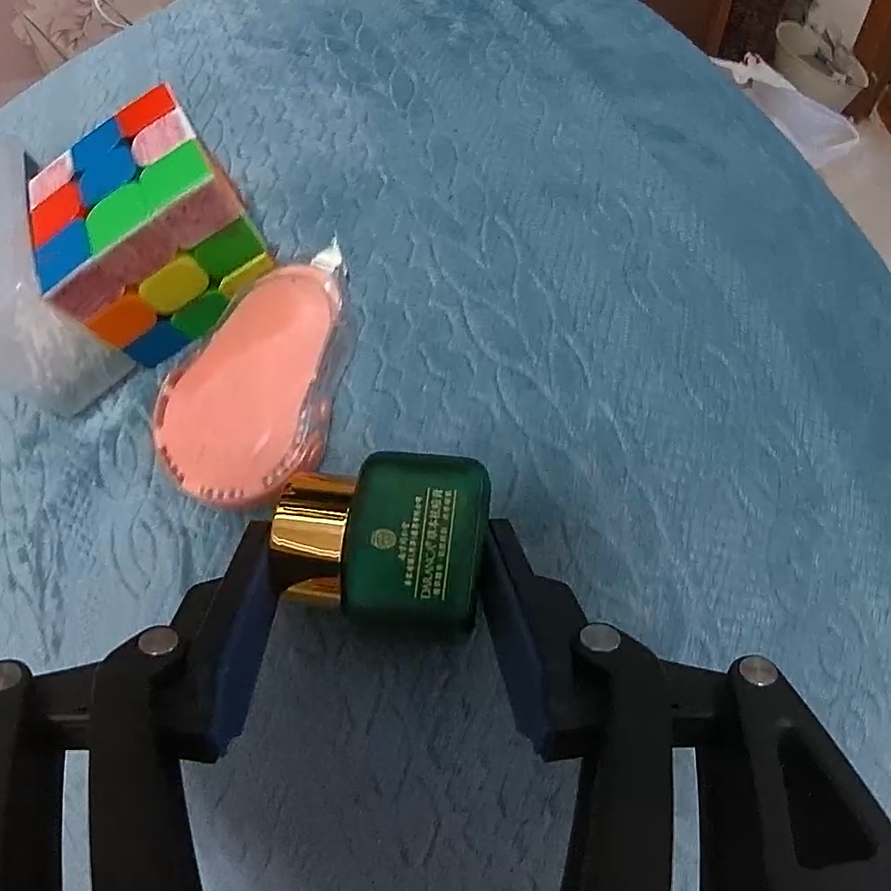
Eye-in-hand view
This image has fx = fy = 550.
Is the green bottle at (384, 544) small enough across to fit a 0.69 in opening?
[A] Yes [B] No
[B]
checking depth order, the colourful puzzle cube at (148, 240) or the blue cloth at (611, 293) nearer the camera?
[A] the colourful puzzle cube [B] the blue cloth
[A]
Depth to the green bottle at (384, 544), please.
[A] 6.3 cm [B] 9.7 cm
[B]
